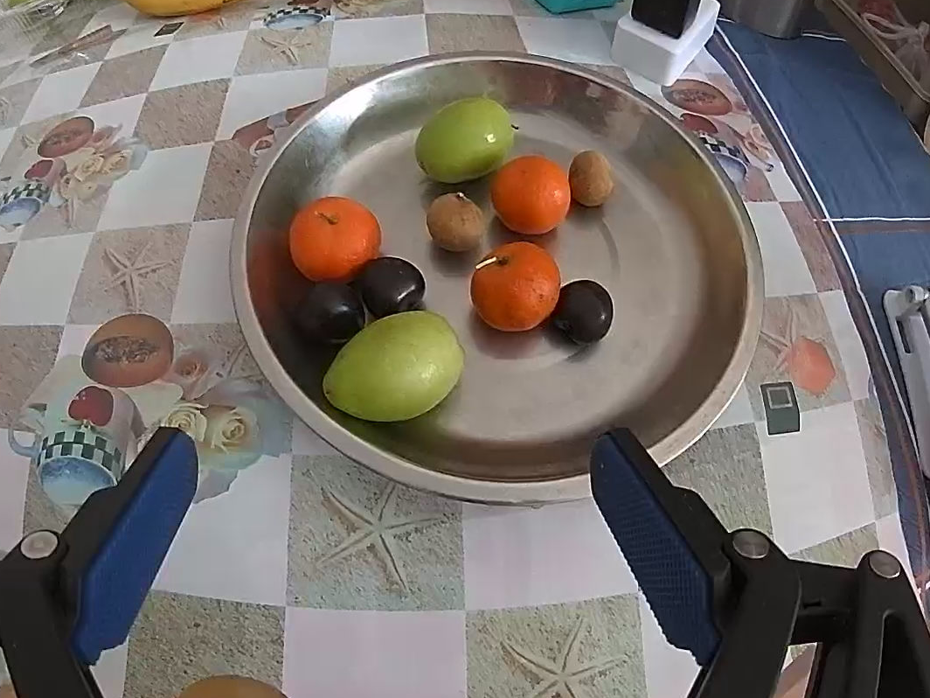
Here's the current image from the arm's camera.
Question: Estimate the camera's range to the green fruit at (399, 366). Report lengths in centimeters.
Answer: It's about 18 cm away.

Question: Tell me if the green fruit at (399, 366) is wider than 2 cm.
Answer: Yes.

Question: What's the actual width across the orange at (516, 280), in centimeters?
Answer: roughly 3 cm

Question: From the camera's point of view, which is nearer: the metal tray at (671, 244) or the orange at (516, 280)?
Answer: That would be the orange.

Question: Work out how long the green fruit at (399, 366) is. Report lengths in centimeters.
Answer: 5 cm end to end.

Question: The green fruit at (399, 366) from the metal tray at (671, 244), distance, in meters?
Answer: The distance is about 0.15 m.

